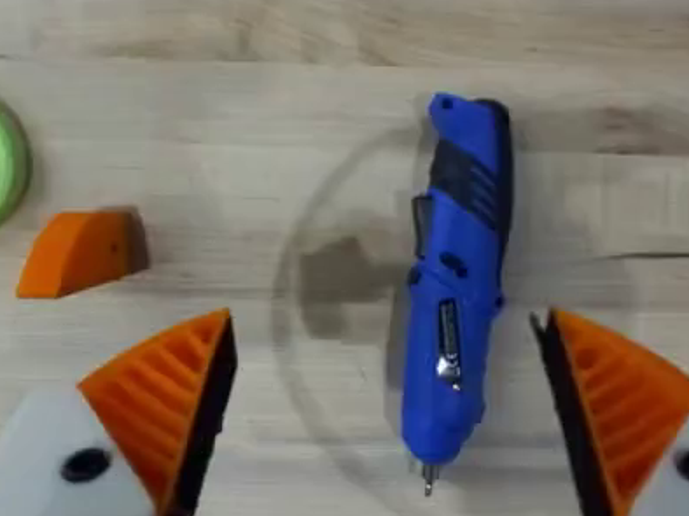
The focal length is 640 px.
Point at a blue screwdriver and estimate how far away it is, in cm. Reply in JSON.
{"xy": [464, 207], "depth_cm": 34.0}
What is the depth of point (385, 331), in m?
0.39
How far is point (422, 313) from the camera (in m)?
0.35
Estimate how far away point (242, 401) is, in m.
0.39
